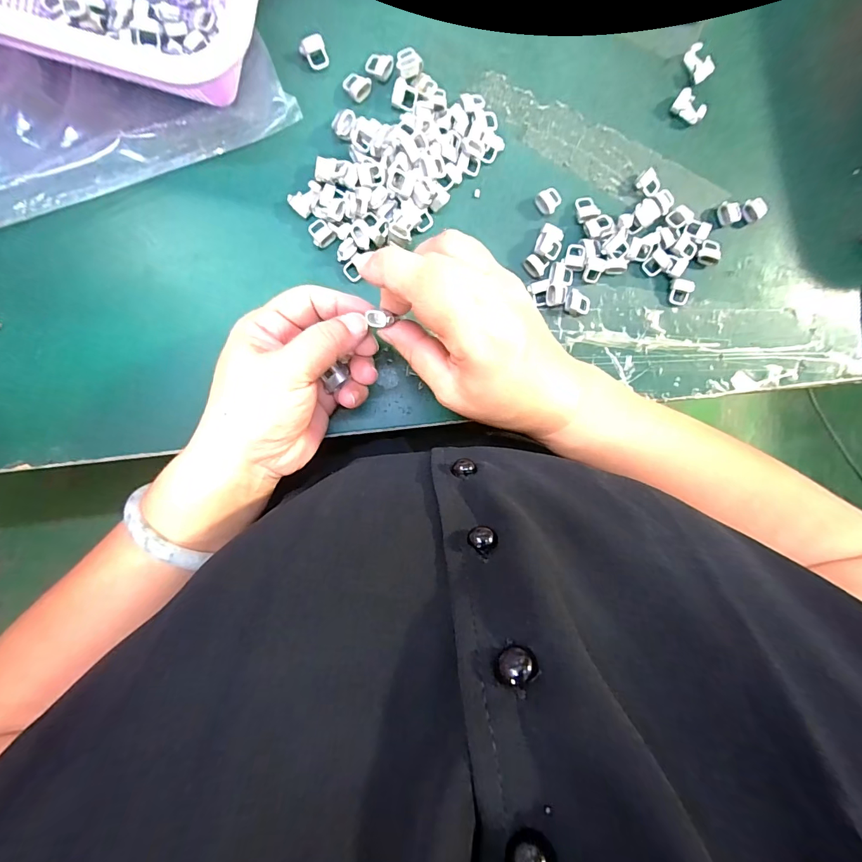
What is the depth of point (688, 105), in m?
0.286
